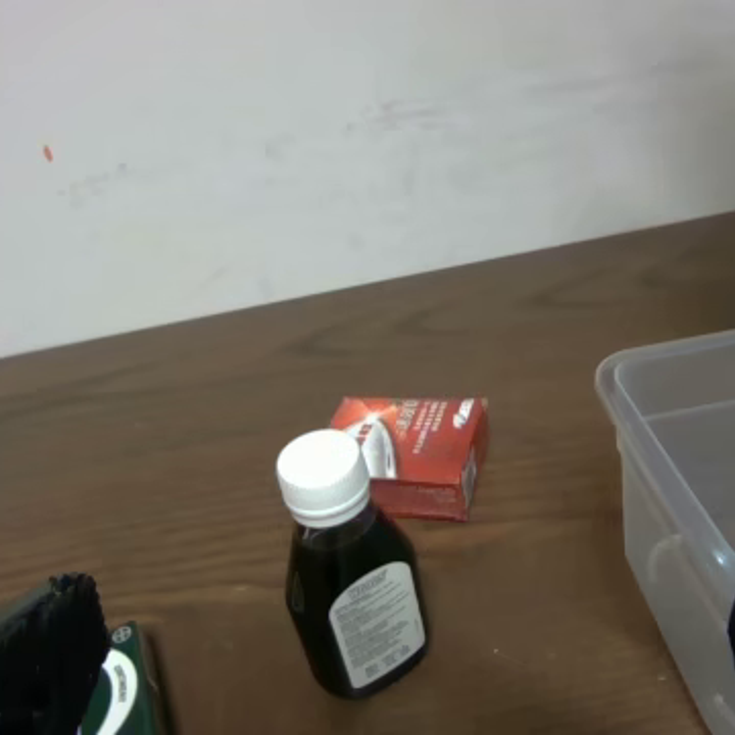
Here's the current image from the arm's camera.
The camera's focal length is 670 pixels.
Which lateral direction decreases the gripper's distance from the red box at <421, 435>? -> right
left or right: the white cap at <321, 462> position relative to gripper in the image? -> left
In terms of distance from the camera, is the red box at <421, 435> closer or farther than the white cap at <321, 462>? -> farther
